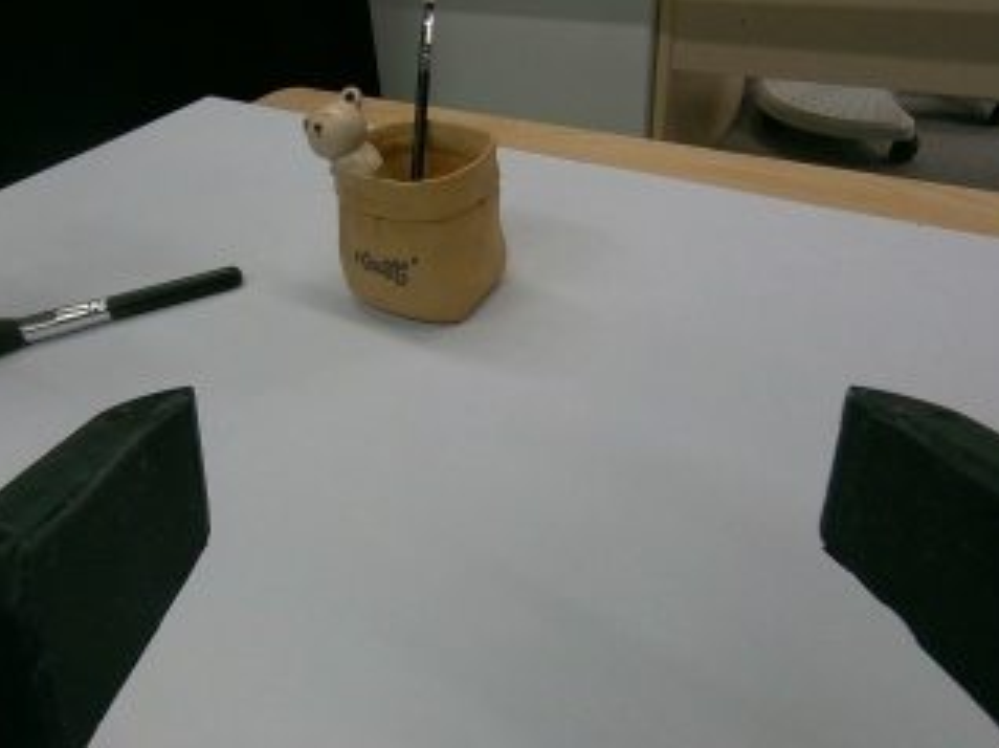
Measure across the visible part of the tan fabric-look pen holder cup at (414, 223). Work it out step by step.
Real size ≈ 7.6 cm
Edges: (339, 227), (499, 219)
Size in the image = √((499 - 339)² + (227 - 219)²) = 160 px
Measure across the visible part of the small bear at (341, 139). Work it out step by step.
Real size ≈ 2.9 cm
Edges: (330, 105), (352, 170)
Size in the image = √((352 - 330)² + (170 - 105)²) = 69 px
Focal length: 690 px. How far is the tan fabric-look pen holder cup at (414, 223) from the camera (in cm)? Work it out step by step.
Distance = focal length × real size / size in the image = 690 × 7.6 / 160 = 32.8 cm
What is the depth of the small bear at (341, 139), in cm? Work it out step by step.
Distance = focal length × real size / size in the image = 690 × 2.9 / 69 = 29.0 cm
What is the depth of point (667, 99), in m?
1.456
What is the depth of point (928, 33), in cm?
115.7
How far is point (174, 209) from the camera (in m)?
0.478
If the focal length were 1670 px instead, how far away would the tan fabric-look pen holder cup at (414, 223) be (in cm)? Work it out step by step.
Distance = focal length × real size / size in the image = 1670 × 7.6 / 160 = 79.3 cm
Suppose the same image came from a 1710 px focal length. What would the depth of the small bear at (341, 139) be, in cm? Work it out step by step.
Distance = focal length × real size / size in the image = 1710 × 2.9 / 69 = 71.9 cm
